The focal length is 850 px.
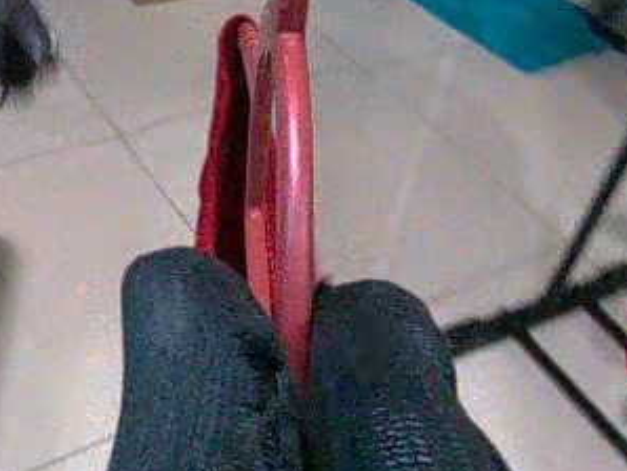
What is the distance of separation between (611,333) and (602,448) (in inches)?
7.62

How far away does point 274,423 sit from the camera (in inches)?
2.68

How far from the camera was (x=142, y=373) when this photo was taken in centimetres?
7.3

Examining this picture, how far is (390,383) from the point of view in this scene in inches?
2.86

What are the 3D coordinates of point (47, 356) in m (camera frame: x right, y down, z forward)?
(-0.357, 0.163, 1.087)

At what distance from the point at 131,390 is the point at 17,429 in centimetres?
101.9

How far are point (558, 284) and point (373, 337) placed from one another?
45.69 inches

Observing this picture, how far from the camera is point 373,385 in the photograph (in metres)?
0.072

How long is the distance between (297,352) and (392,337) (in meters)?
0.011

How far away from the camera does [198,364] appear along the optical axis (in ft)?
0.235

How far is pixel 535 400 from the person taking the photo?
1141mm

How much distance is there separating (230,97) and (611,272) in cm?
122.3

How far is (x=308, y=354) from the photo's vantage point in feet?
0.271

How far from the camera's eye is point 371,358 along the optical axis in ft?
0.248

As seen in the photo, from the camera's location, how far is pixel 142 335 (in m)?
0.077

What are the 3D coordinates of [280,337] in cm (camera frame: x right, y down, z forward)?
(-0.4, 1.0, 8.4)

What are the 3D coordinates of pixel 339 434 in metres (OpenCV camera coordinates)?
(0.002, 0.016, 0.069)
